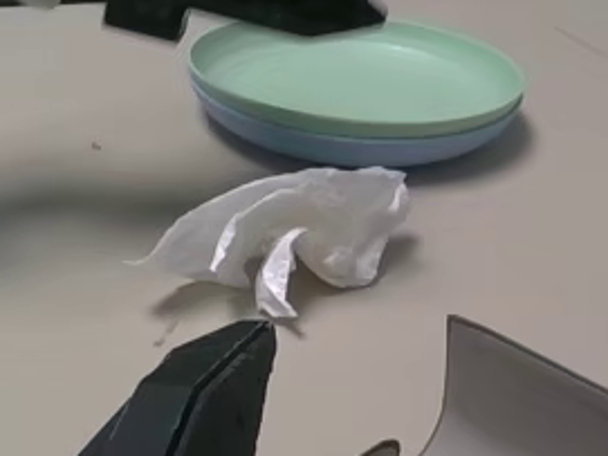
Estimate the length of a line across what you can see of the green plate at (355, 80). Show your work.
Real span: about 18.5 cm
Endpoints: (196, 80), (523, 80)
Span in the image = 523 - 196 = 327 px
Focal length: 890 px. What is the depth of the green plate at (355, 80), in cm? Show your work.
Distance from the camera = focal length * real span / span in the image = 890 * 18.5 / 327 = 50.4 cm
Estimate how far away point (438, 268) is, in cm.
38.6
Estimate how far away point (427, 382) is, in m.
0.320
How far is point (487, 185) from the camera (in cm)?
46.1
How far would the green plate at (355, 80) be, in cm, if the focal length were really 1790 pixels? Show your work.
Distance from the camera = focal length * real span / span in the image = 1790 * 18.5 / 327 = 101.3 cm
